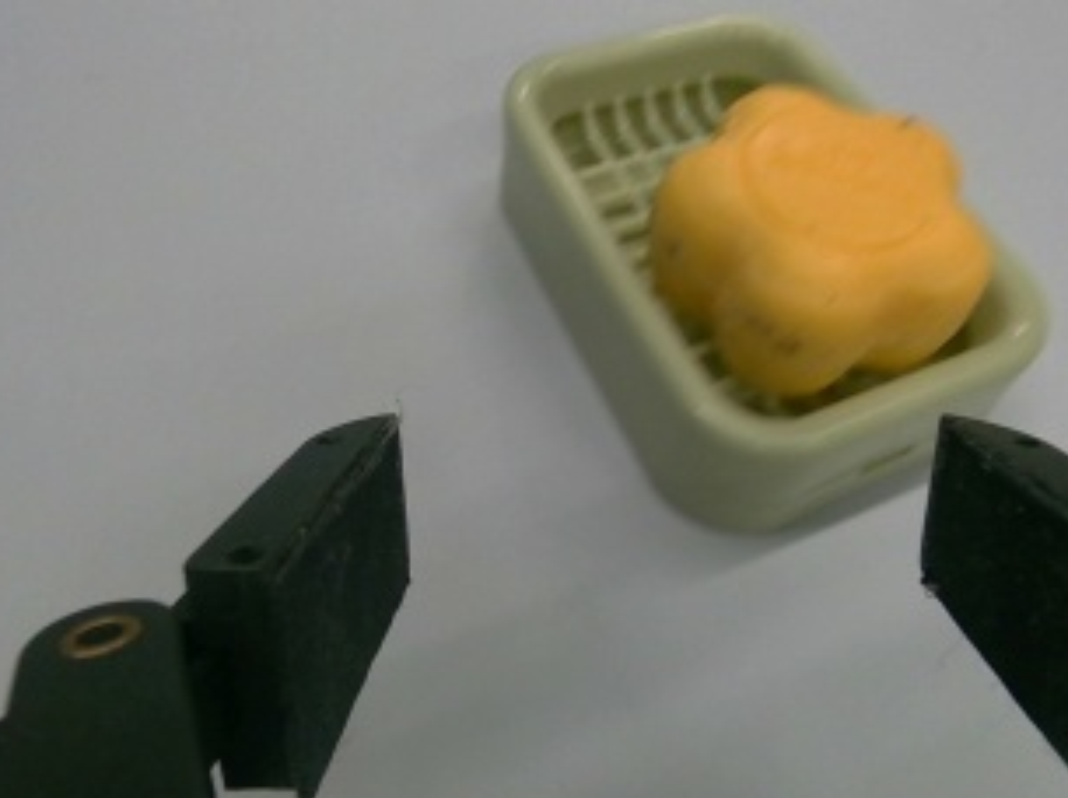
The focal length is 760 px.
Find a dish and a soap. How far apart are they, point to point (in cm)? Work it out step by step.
Dish: at (719, 435), depth ≈ 14.0 cm
Soap: at (814, 239), depth ≈ 14.8 cm
Offset across the image ≈ 4.3 cm
Depth offset = 14.8 - 14.0 = 0.8 cm
Straight-line distance = √(offset across the image² + depth offset²) = √(4.3² + 0.8²) = 4.4 cm
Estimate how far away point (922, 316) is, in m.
0.15
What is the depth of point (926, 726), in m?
0.14
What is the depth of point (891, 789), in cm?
13.7
